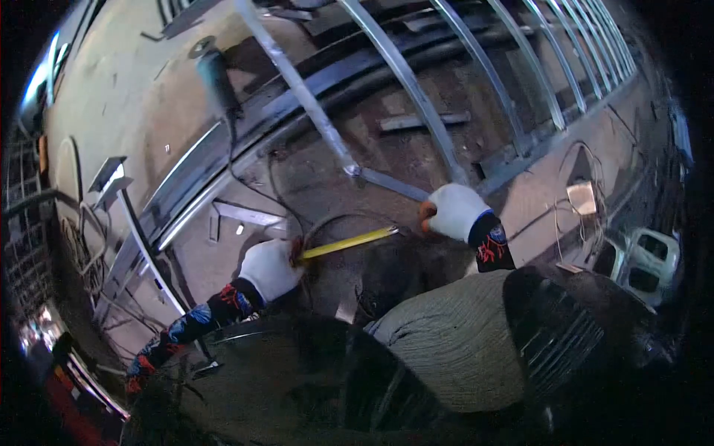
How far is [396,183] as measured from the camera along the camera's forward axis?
49.0 cm

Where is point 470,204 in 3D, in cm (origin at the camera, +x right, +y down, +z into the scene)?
(18.1, -3.1, 31.2)

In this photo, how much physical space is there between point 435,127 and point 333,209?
0.912 feet

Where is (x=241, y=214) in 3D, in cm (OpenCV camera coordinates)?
(-26.2, -2.4, 50.2)

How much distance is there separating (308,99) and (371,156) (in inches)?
7.18

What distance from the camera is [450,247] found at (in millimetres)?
547

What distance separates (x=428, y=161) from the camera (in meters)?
0.481

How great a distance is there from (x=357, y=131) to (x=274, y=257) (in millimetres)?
306

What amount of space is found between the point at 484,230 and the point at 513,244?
1.249 feet

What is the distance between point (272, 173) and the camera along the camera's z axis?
47.6cm

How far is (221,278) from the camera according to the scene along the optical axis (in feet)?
1.810

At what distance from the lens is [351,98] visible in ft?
1.433

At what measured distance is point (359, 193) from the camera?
19.52 inches

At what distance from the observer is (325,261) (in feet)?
1.781

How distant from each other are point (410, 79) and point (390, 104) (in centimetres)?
9.4

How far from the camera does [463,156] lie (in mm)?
484

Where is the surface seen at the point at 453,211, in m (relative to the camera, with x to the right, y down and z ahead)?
(0.161, -0.021, 0.335)

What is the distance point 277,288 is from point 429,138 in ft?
1.450
